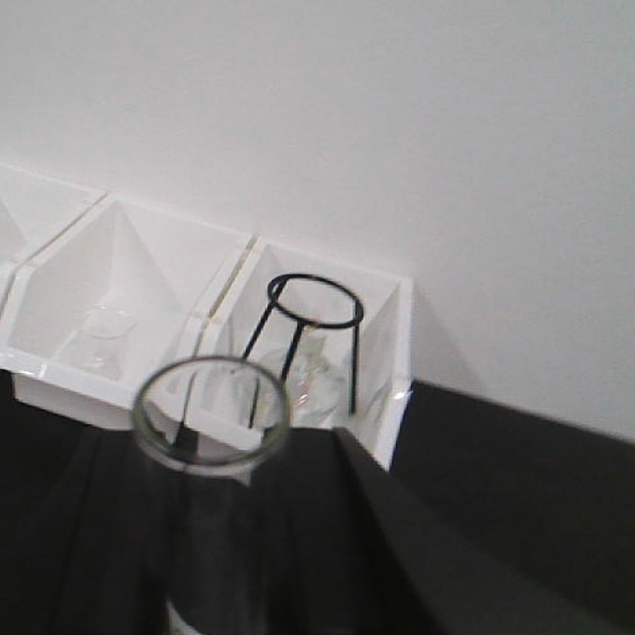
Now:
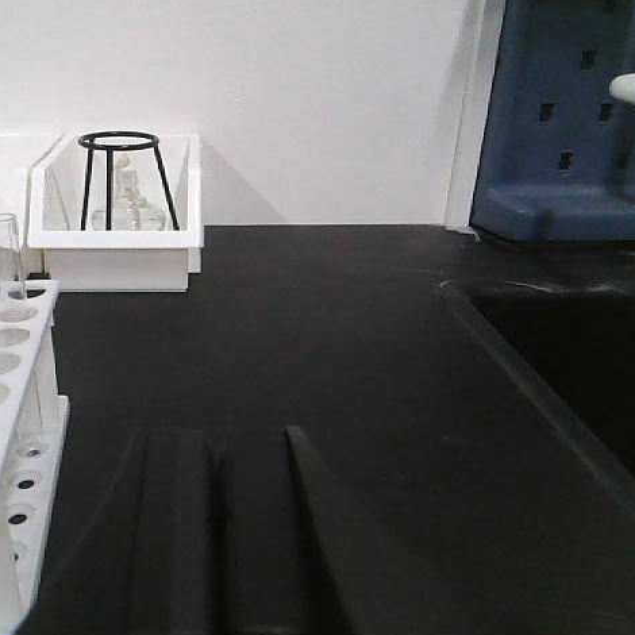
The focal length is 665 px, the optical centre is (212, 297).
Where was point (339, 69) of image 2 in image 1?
[627, 257]
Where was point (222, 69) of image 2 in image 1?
[469, 217]
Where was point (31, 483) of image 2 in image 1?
out of view
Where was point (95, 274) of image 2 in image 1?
hidden
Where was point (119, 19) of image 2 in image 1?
[361, 131]
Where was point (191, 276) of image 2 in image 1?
hidden
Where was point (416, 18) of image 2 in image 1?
out of view
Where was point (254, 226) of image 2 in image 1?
[445, 393]
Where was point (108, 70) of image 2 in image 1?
[329, 183]
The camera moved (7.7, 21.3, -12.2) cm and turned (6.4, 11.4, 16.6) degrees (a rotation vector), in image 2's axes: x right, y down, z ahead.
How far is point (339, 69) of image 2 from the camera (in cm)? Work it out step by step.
Match in image 1: (627, 257)
Lens distortion: small
With the camera's turn undone = (627, 257) rotated by (-6.4, -11.4, -16.6) degrees = (445, 243)
Parallax in y = 243 - 69 = 174 px
Pixels from centre = 243 - 297 = -54 px
Depth = (focal length · move down - pixels from centre · move ahead) / parallax = (665 · 21.3 - (-54) · (-12.2)) / 174 = (14164.5 - 658.8) / 174 = 13505.7 / 174 = 77.6 cm
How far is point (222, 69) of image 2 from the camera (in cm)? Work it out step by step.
Match in image 1: (469, 217)
Lens distortion: small
With the camera's turn undone = (469, 217) rotated by (-6.4, -11.4, -16.6) degrees = (305, 246)
Parallax in y = 246 - 69 = 177 px
Pixels from centre = 246 - 297 = -51 px
Depth = (focal length · move down - pixels from centre · move ahead) / parallax = (665 · 21.3 - (-51) · (-12.2)) / 177 = (14164.5 - 622.2) / 177 = 13542.3 / 177 = 76.5 cm
